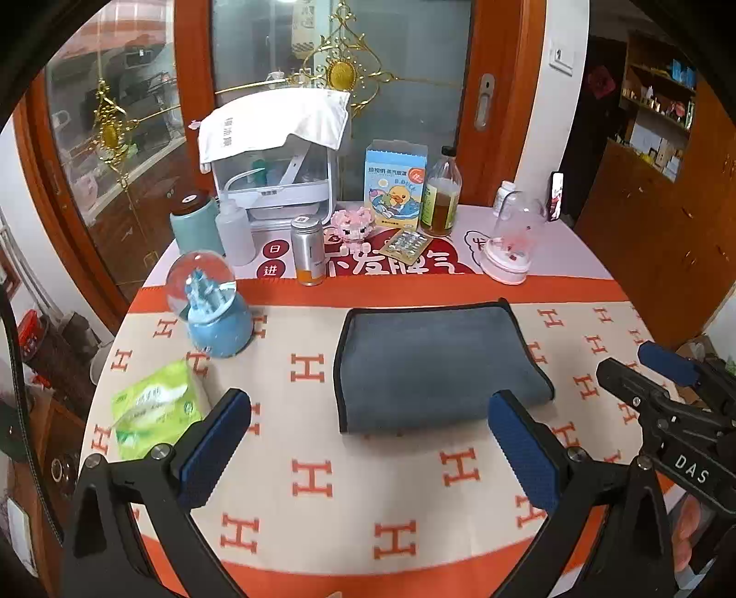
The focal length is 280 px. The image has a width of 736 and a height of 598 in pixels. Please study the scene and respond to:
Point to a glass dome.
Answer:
[511,249]

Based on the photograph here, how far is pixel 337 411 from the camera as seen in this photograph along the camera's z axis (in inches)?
13.18

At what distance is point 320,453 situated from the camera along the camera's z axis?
0.973 ft

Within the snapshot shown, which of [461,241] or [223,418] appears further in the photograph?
[461,241]

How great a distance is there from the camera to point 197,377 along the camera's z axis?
327 mm

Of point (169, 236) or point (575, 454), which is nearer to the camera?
point (575, 454)

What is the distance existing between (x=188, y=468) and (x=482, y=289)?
509 millimetres

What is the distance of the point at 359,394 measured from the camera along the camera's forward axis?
328 mm

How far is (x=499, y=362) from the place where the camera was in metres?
0.373

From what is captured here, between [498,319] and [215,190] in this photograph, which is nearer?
[498,319]

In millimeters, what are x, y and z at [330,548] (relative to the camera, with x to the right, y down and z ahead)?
(-38, 252, 221)

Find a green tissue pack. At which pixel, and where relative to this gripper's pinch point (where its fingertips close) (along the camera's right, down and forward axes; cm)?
(157, 410), offset (-24.2, 7.9, 11.7)

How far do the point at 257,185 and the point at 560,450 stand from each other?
0.602 meters

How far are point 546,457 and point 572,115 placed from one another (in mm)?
905

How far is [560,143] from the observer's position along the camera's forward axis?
563 millimetres

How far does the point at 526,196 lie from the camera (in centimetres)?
40.9

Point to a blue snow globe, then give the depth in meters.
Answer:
[212,313], 0.330 meters

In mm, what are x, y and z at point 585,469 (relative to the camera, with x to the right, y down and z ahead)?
(64, 46, 54)

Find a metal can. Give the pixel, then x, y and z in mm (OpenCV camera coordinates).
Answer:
[307, 251], at (-91, -94, 428)

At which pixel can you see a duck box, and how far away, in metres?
[396, 184], 0.531 metres

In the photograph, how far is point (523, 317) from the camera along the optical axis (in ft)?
1.463

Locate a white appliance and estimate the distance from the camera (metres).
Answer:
(276,161), 0.482 metres

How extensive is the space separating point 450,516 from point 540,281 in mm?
482
